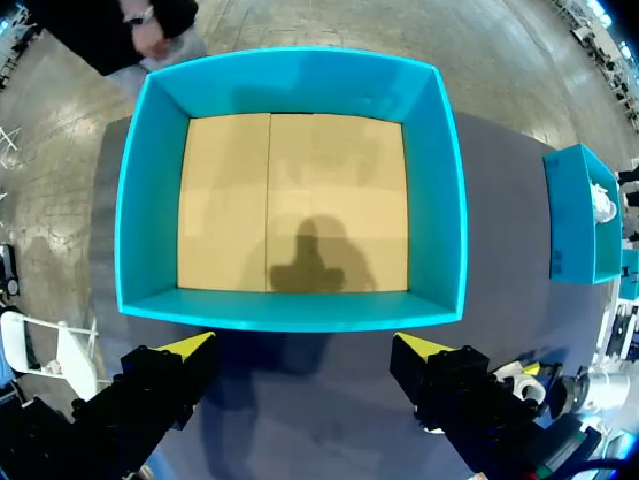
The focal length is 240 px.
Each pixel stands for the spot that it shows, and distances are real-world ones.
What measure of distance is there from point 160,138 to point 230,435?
52.0 cm

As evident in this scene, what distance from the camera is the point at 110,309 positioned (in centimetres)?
32.5

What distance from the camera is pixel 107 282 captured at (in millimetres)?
327

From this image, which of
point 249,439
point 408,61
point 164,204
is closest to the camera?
point 408,61

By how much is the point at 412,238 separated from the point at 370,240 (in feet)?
0.20

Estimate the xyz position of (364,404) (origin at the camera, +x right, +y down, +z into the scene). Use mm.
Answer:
(82, 281, 344)

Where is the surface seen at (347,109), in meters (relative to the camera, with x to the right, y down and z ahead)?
(0.045, -0.199, 0.334)

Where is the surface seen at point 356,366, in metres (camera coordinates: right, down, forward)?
(0.061, 0.199, 0.345)

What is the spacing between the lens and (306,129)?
34.6cm

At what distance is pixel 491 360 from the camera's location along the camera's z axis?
36.2cm

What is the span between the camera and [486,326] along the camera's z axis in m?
0.36

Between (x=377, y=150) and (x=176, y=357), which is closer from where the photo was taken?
(x=176, y=357)

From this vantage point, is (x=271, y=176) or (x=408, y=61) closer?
(x=408, y=61)

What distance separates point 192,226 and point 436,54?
1811 millimetres

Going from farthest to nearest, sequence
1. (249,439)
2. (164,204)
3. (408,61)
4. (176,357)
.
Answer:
1. (249,439)
2. (164,204)
3. (408,61)
4. (176,357)

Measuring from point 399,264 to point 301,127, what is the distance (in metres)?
0.26

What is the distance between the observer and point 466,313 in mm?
360

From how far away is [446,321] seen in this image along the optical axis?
21.5 centimetres

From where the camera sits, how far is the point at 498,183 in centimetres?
37.2

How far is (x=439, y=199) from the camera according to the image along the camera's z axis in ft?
0.85

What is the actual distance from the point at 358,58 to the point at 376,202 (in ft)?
0.67

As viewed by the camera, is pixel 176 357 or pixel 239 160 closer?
pixel 176 357

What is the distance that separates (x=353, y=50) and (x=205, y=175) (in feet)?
0.90
